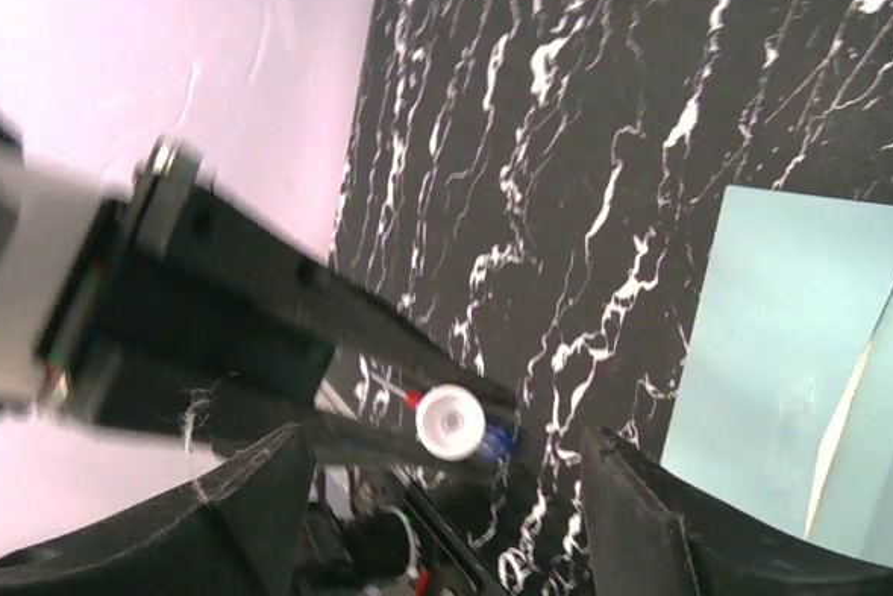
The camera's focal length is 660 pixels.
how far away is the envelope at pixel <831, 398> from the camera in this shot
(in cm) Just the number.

30.1

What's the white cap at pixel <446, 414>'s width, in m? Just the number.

0.021

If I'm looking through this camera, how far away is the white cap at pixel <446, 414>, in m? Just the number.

0.196

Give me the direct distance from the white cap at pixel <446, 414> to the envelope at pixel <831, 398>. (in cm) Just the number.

20.2

